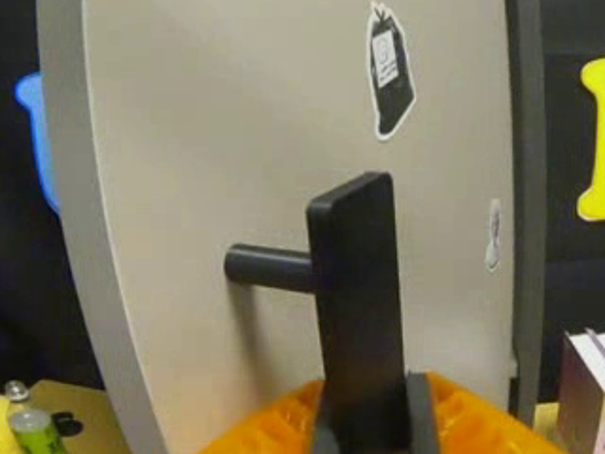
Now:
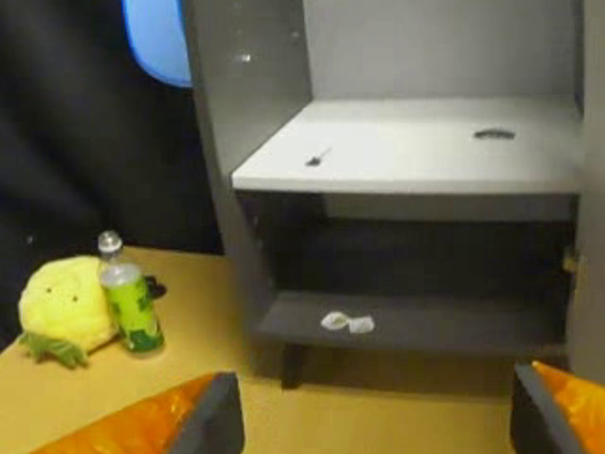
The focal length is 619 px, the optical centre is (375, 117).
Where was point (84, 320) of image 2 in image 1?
out of view
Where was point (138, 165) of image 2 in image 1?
[48, 301]
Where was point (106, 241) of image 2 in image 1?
[13, 389]
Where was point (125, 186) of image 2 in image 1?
[37, 320]
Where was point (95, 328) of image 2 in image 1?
out of view
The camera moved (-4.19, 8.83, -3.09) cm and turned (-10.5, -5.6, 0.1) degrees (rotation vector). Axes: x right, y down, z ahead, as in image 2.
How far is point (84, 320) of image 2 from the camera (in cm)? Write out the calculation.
In image 1: out of view, so can't triangulate
Estimated depth ≈ 74.7 cm
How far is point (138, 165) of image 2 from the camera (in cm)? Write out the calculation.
In image 1: (48, 301)
Lens distortion: too large to triangulate
Estimated depth ≈ 101.8 cm
